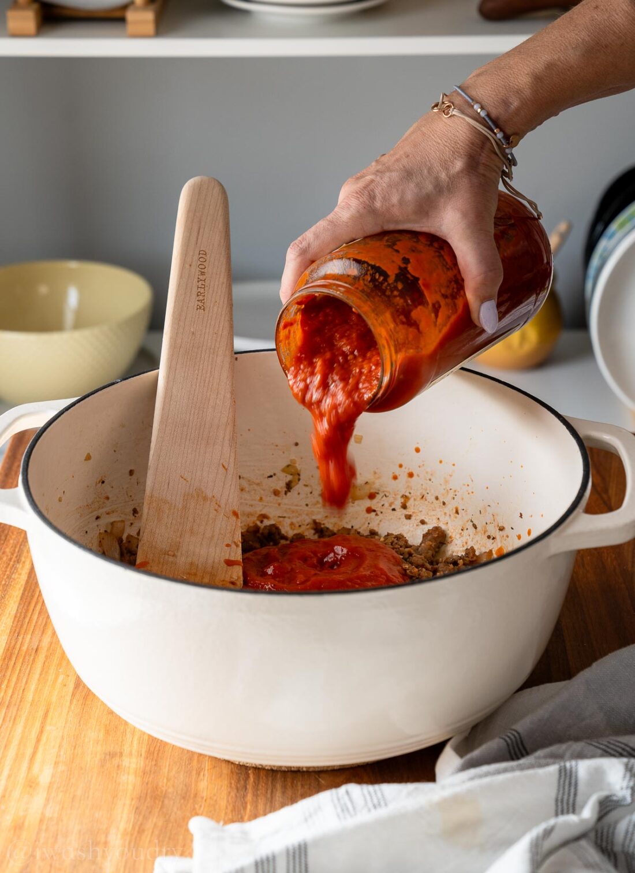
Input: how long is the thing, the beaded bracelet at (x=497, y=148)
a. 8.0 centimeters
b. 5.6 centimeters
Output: a.
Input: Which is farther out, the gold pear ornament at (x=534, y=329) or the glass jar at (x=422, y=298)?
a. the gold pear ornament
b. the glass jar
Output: a.
